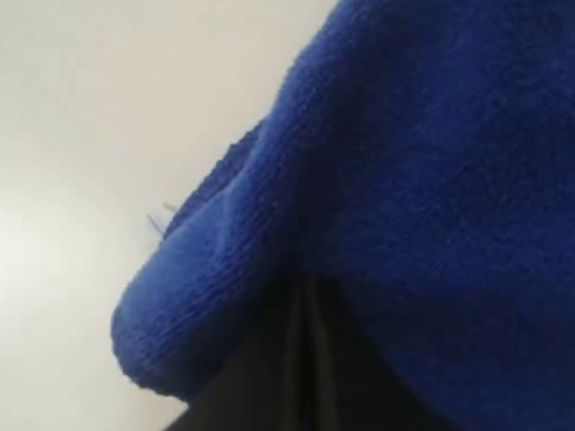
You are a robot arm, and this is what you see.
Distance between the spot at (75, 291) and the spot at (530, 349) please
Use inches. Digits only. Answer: 4.6
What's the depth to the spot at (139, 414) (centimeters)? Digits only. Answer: 14.8
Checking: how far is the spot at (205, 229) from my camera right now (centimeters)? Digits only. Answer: 11.6
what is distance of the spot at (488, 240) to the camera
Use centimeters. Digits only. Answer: 12.0
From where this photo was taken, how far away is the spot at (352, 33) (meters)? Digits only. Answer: 0.109
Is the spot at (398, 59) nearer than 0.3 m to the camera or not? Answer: Yes
